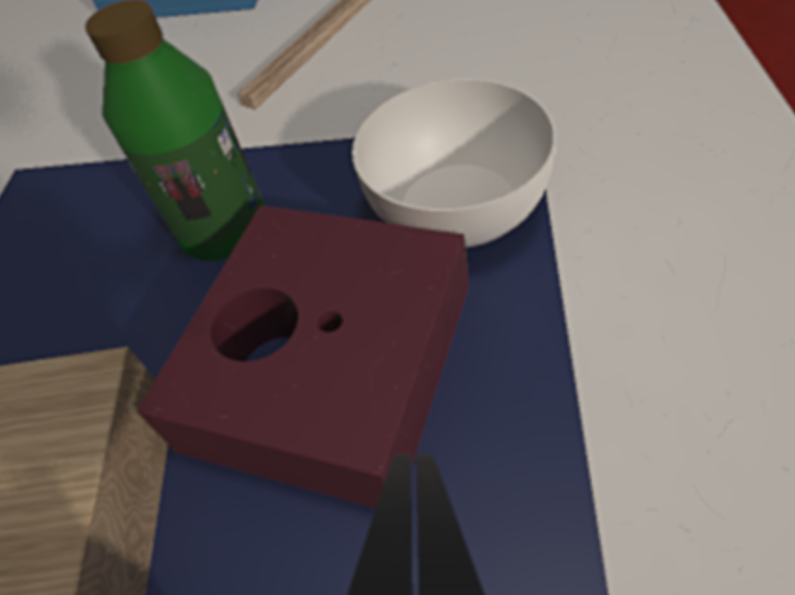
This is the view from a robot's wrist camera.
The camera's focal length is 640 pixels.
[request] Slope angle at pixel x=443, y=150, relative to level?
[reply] about 49 degrees
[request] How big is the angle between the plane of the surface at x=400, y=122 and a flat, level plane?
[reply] about 81 degrees
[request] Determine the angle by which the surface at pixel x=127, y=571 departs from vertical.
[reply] about 0 degrees
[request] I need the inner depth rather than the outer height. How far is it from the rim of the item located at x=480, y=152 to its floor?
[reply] about 0.044 m
